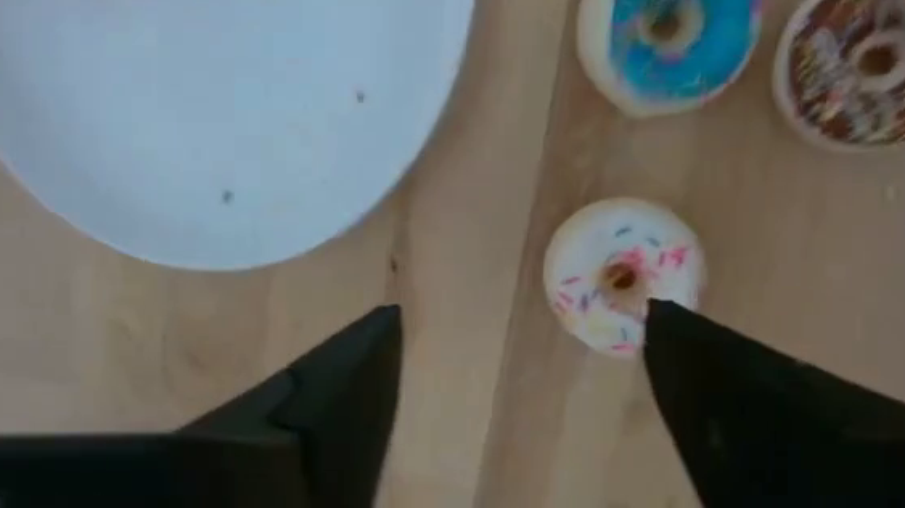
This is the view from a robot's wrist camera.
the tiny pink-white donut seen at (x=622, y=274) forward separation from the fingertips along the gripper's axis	0.058 m
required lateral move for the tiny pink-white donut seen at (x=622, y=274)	Right
